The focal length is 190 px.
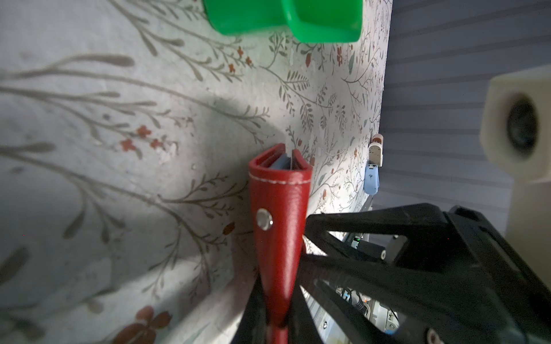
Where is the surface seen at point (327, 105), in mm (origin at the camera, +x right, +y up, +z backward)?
(53, 64, -199)

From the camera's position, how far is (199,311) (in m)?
0.093

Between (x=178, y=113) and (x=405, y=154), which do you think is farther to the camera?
(x=405, y=154)

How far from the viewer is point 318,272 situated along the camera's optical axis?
97 millimetres

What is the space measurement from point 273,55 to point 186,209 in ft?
0.309

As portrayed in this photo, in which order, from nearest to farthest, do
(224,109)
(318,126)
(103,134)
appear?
(103,134) < (224,109) < (318,126)

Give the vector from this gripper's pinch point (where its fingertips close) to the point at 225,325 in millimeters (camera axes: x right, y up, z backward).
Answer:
(-28, -31, -16)

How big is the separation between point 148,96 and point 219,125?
0.099 ft

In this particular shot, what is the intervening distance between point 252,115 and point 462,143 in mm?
600

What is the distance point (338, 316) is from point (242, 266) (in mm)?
58

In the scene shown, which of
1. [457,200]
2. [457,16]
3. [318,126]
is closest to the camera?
[318,126]

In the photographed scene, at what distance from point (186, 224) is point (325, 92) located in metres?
0.166

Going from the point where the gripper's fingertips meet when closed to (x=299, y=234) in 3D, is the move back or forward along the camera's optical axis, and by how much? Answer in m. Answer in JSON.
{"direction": "back", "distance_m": 0.025}

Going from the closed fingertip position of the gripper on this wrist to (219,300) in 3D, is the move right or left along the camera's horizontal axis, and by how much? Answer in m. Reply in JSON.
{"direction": "left", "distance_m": 0.029}

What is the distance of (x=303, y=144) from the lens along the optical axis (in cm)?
16.4

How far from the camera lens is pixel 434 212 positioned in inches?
4.49

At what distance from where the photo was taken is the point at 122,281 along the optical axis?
0.064m

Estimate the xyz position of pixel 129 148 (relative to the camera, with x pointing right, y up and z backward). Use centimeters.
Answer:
(-4.6, 0.7, -6.1)

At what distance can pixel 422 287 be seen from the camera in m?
0.078

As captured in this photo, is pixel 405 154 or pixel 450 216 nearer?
pixel 450 216

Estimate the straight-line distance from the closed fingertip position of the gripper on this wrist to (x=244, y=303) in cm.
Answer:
4.3

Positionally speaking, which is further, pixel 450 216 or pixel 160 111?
pixel 450 216

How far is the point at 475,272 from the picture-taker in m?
0.085

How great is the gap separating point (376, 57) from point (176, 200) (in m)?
0.440

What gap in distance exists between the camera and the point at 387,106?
1.798 ft

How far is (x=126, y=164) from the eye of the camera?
2.41 inches

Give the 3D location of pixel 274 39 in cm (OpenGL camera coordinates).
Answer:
(0.0, 7.3, -11.4)
